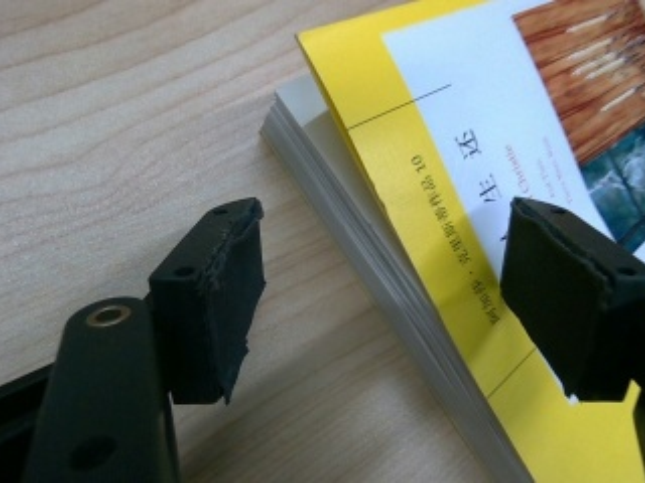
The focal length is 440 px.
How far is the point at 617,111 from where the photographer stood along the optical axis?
13.7cm

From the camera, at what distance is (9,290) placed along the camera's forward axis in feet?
0.324

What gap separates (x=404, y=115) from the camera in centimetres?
10.4

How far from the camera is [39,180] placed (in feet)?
0.353

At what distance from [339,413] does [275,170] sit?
68mm

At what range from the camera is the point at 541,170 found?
0.390 ft

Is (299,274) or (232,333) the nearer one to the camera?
(232,333)

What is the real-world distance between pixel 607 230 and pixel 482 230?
0.053 metres

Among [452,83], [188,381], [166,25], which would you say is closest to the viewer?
[188,381]

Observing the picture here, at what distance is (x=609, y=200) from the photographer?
128mm

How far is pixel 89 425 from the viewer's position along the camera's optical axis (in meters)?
0.051

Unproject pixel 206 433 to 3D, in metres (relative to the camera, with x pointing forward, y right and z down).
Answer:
(0.099, -0.026, 0.043)

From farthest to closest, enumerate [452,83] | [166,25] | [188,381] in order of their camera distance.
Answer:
[166,25] → [452,83] → [188,381]

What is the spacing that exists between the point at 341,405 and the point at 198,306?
0.055 meters

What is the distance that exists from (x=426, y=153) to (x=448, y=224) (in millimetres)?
18

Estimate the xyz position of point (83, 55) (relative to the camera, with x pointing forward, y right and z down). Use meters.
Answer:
(0.121, -0.064, -0.050)

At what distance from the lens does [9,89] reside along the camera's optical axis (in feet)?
0.370

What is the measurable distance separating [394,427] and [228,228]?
67 millimetres

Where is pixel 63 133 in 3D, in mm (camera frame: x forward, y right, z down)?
(113, -64, -27)

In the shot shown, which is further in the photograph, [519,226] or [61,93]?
[61,93]

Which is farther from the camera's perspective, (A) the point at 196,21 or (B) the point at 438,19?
(A) the point at 196,21

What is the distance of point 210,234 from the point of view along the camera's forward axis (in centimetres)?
8.3

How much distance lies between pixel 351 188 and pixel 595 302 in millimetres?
58
